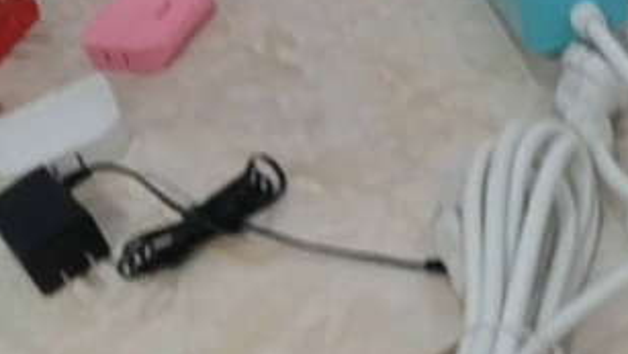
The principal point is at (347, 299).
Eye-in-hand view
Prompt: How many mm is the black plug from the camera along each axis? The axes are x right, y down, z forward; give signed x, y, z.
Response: (-124, -29, 419)

